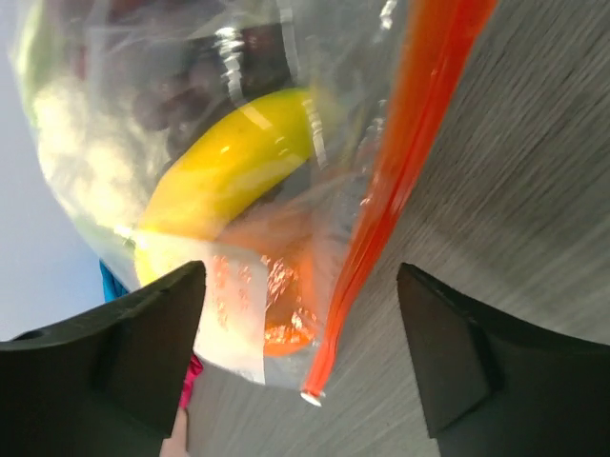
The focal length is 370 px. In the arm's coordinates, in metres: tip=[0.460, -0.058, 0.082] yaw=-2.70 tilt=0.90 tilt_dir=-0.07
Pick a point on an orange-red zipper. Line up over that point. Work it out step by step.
Orange-red zipper: at (445, 28)
Where the gripper would land: (396, 224)
Error right in the picture ≈ 0.017 m
Error up in the picture ≈ 0.088 m
Picture right, in the arm's axes = (cos(yaw), sin(yaw)) = (cos(-2.70), sin(-2.70)) = (-0.904, -0.427)
Picture up, in the arm's axes = (-sin(yaw), cos(yaw)) = (0.427, -0.904)
Move = error right · picture right + error up · picture up = 0.017 · (-0.904, -0.427) + 0.088 · (0.427, -0.904) = (0.022, -0.087) m
Goal = tip + move = (0.460, -0.058) + (0.022, -0.087) = (0.482, -0.145) m
Distance to move = √(0.022² + (-0.087)²) = 0.090 m
Lined up before moving (within 0.02 m)? 0.090 ≥ 0.02, so no
